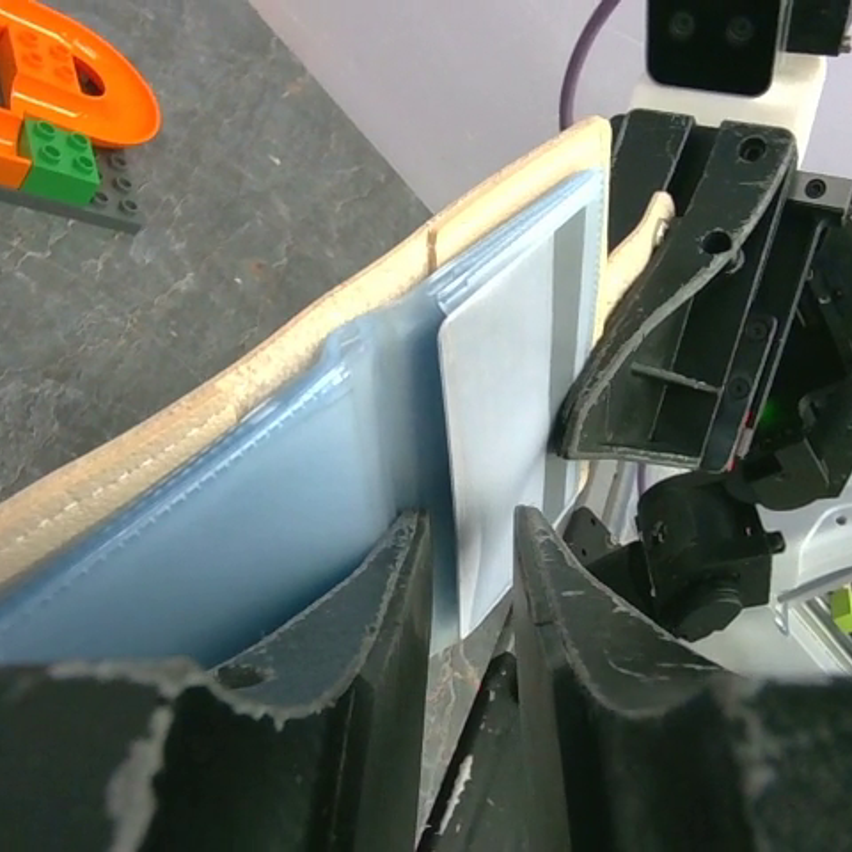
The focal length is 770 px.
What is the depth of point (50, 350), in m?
0.35
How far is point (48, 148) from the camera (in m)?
0.37
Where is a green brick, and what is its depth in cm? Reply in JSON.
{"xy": [63, 178], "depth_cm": 37.1}
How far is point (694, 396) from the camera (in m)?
0.23
